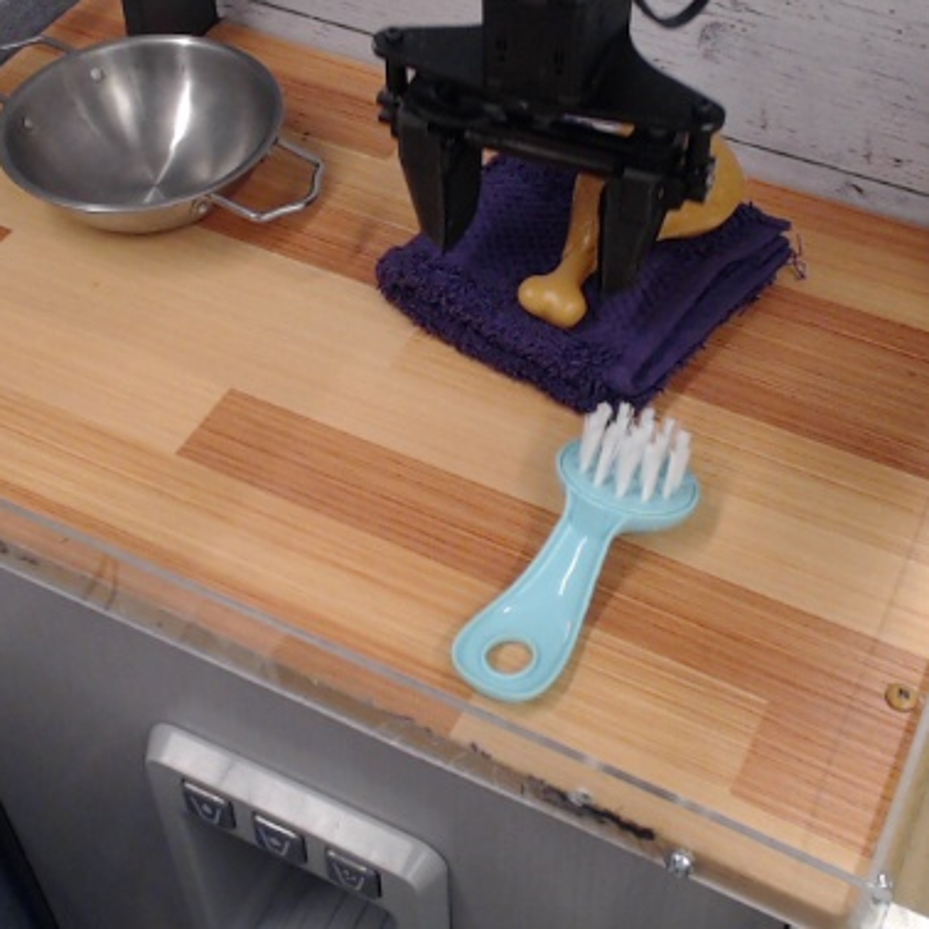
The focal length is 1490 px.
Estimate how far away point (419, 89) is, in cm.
43.0
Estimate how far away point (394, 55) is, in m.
0.424
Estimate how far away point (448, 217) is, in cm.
45.4
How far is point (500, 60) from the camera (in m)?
0.404
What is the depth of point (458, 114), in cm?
43.3
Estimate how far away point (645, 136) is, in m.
0.414
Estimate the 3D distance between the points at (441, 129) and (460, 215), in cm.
4.3
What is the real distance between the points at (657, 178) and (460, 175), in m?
0.072
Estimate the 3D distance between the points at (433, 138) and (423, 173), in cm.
1.4
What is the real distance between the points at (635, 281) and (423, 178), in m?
0.069
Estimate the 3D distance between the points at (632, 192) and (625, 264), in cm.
2.8
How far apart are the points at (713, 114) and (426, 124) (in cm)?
8.2
